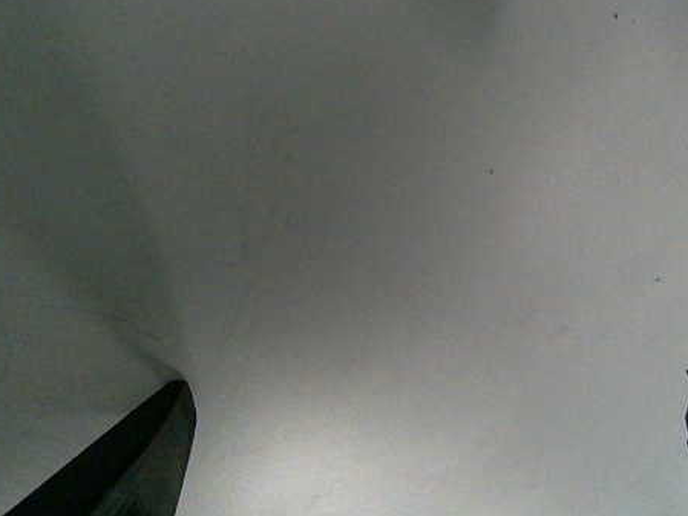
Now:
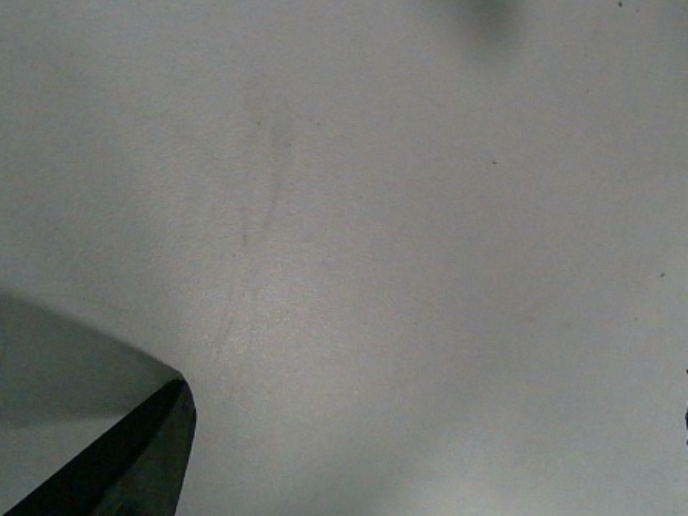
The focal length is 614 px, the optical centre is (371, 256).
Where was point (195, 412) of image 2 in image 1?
[195, 414]
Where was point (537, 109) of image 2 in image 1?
[533, 119]
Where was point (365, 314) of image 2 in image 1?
[363, 321]
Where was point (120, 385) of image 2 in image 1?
[121, 393]
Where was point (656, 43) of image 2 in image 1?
[651, 53]
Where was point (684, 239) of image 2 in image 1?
[679, 244]
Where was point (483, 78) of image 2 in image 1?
[480, 90]
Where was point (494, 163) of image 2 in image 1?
[491, 172]
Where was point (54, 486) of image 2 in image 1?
on the gripper
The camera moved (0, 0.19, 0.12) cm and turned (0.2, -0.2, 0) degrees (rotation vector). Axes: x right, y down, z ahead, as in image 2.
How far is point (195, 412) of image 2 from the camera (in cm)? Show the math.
In image 1: (195, 414)
Lens distortion: small
Without the rotation = (195, 414) rotated by (-0.2, 0.2, 0) degrees = (197, 416)
Shift in y = 416 - 412 = 4 px, too small to triangulate
Estimated depth ~ 10.2 cm
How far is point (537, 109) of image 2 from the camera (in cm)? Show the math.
In image 1: (533, 119)
Lens distortion: small
Without the rotation = (533, 119) rotated by (-0.2, 0.2, 0) degrees = (535, 121)
Shift in y = 121 - 109 = 12 px
Pixels from centre = 121 - 256 = -135 px
Depth = (focal length * move down - pixels from centre * move ahead) / shift = (614 * 0.19 - (-135) * 0.12) / 12 = (116.66 - (-16.2)) / 12 = 132.86 / 12 = 11.1 cm
